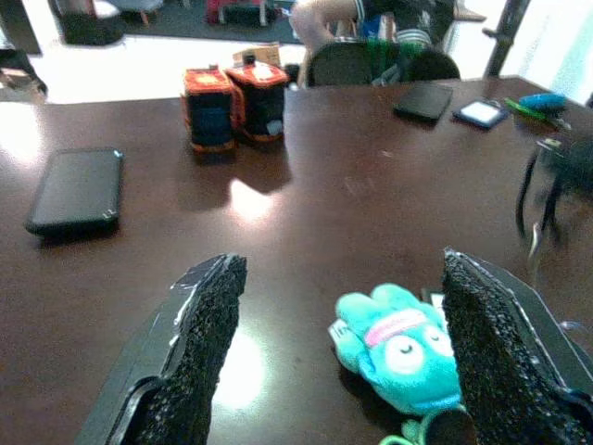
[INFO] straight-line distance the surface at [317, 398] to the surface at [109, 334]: 157 mm
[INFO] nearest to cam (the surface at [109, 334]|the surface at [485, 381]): the surface at [485, 381]
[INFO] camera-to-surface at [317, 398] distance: 245 mm
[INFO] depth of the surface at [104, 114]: 570 mm
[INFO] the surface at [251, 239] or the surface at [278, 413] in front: the surface at [278, 413]
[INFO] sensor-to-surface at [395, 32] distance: 1393 mm
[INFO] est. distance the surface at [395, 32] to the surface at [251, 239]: 1298 mm
